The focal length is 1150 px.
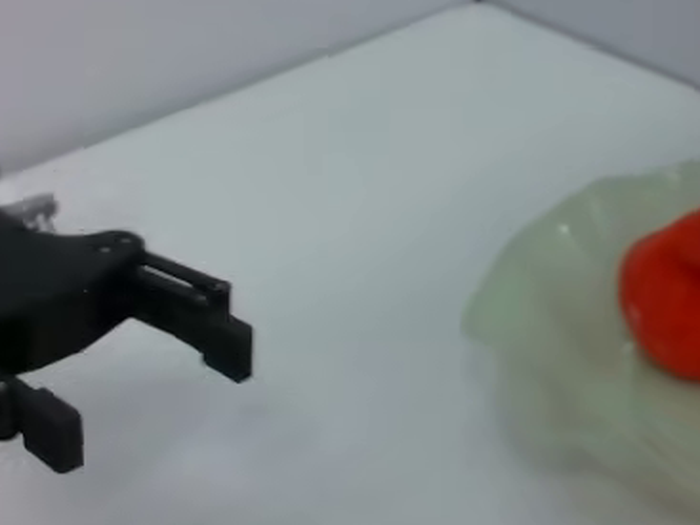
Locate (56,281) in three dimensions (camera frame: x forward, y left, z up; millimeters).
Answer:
(410, 100, -7)

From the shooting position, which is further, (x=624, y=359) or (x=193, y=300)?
(x=624, y=359)

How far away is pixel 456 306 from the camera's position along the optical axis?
58.1 centimetres

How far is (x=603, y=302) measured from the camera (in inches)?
20.28

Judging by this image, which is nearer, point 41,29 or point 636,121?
point 636,121

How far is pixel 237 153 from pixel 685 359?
16.47 inches

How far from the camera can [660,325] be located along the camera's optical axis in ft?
1.55

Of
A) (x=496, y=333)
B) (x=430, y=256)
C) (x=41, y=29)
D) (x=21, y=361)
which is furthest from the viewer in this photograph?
(x=41, y=29)

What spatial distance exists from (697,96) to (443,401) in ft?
1.03

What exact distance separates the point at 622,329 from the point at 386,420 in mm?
114

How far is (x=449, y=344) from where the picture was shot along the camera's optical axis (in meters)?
0.56

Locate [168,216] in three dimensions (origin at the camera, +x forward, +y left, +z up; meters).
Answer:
(0.748, 0.114, 0.029)

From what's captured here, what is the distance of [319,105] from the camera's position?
0.85 metres

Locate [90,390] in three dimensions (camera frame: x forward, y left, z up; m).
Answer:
(0.600, 0.129, -0.064)

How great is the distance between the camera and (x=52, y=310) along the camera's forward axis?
403 millimetres

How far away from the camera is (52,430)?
1.222 ft

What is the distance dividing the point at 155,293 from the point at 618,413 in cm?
19.5

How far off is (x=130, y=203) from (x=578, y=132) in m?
0.30

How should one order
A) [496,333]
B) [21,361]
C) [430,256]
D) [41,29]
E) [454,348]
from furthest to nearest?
[41,29] > [430,256] > [454,348] > [496,333] > [21,361]

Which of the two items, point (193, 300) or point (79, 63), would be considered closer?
point (193, 300)

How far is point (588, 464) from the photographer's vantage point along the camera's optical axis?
0.46 meters

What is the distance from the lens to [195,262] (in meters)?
0.69

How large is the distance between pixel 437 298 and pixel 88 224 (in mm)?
278
